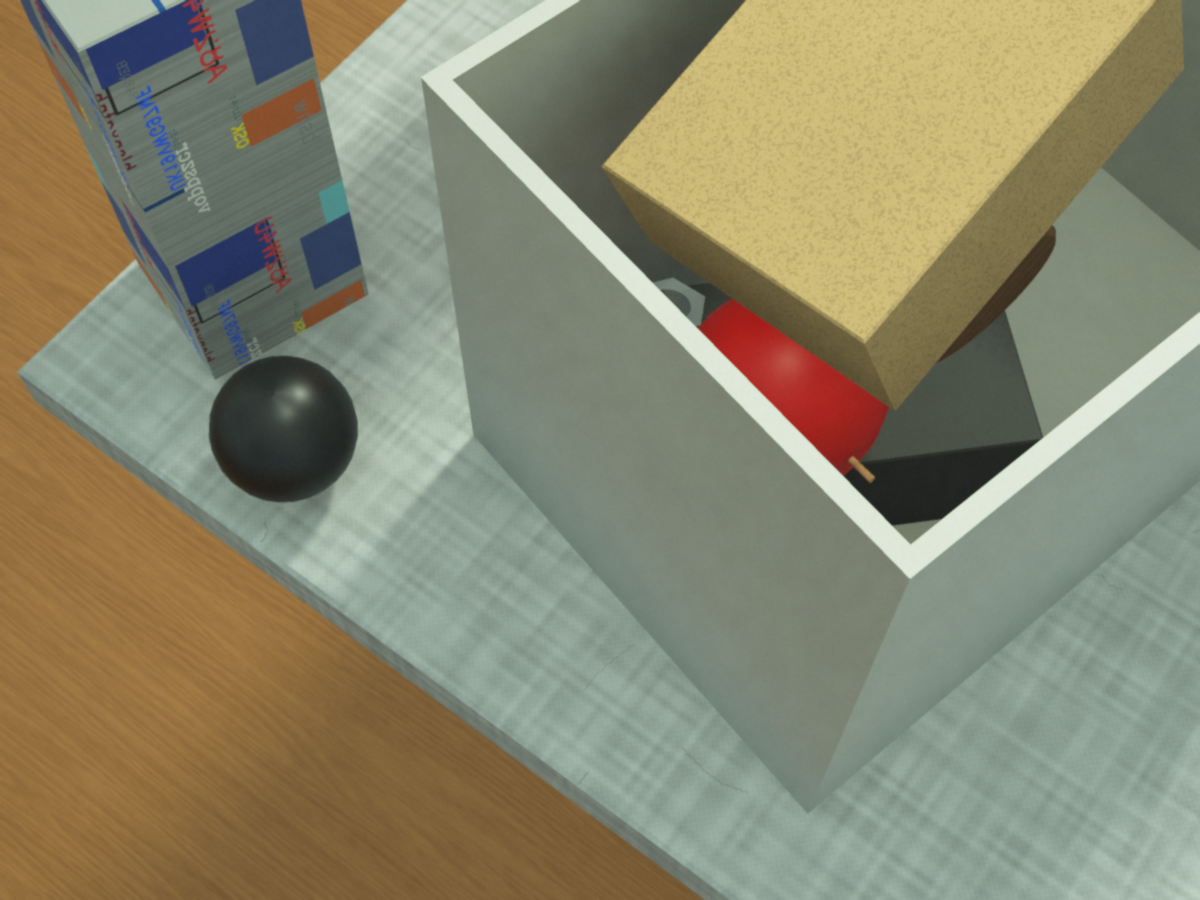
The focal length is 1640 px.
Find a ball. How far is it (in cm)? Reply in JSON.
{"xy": [283, 429], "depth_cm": 60.7}
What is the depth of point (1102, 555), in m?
0.621
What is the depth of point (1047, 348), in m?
0.681
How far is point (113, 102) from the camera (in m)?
0.523
